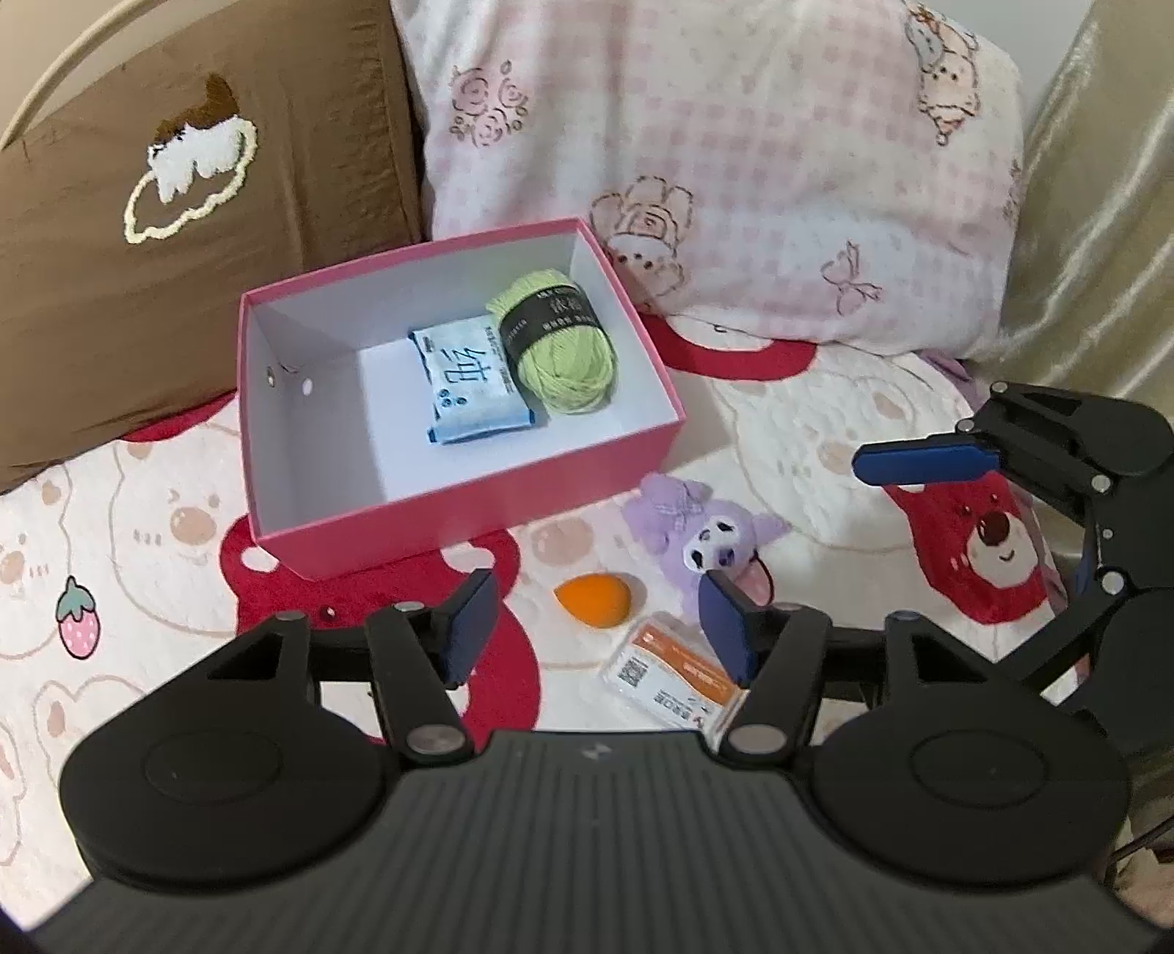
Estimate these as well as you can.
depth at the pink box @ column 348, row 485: 40.6 centimeters
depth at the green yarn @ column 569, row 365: 41.3 centimeters
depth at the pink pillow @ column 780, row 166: 41.6 centimeters
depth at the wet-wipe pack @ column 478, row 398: 42.4 centimeters
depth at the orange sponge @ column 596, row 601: 36.9 centimeters
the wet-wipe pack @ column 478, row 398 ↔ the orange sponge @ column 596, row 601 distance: 18.1 centimeters
